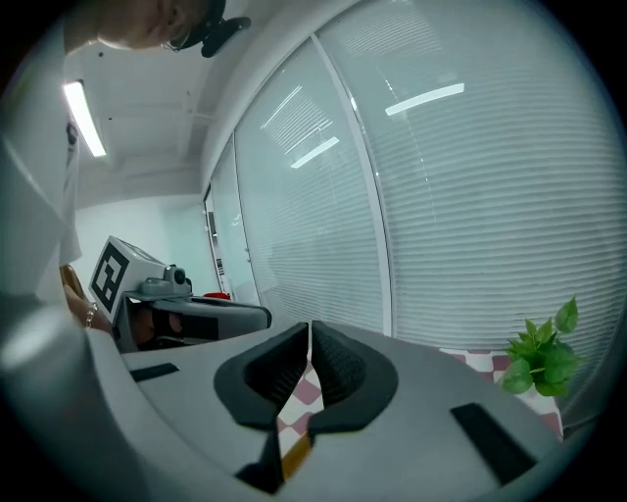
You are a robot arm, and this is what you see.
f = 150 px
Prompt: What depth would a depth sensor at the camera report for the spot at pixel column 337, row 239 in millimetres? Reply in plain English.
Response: The depth at the spot at pixel column 337, row 239 is 607 millimetres.

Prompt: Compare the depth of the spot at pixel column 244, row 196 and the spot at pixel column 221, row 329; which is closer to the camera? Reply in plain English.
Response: Of the spot at pixel column 244, row 196 and the spot at pixel column 221, row 329, the one in front from the camera's view is the spot at pixel column 221, row 329.

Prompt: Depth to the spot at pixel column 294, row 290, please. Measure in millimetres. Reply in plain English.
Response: Measured from the camera, the spot at pixel column 294, row 290 is 862 millimetres away.

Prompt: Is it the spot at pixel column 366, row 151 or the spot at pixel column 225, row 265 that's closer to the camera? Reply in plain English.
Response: Checking the spot at pixel column 366, row 151 against the spot at pixel column 225, row 265, the one with less depth is the spot at pixel column 366, row 151.

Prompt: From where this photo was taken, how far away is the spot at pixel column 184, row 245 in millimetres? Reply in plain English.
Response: The depth of the spot at pixel column 184, row 245 is 2247 millimetres.

